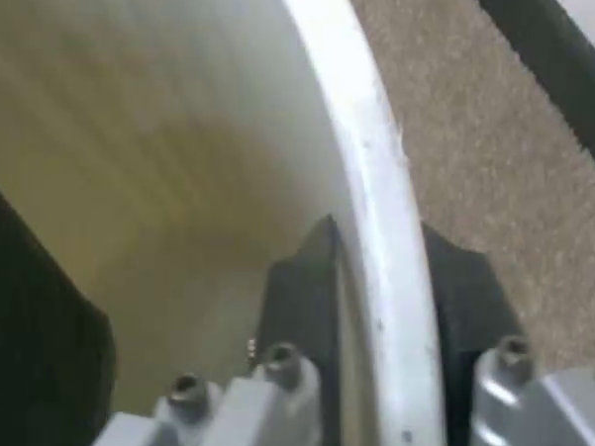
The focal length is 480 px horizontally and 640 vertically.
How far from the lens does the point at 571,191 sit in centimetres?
36.2

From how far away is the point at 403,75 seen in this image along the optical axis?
392 mm

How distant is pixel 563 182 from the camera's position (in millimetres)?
364

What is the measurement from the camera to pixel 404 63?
0.394 m

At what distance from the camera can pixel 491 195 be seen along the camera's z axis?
370 mm

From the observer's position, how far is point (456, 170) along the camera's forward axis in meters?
0.376

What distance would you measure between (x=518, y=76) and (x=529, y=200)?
0.252 feet

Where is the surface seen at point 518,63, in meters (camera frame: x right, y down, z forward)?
(0.180, -0.097, 0.381)

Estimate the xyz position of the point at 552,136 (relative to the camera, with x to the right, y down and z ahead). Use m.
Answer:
(0.203, -0.052, 0.370)

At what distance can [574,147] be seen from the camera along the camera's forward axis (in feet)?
1.201

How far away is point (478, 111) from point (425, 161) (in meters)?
0.054

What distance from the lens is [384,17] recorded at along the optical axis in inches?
15.82

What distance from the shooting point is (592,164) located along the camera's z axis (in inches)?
14.23

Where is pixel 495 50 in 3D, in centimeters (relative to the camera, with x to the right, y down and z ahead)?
(16.2, -10.6, 38.5)
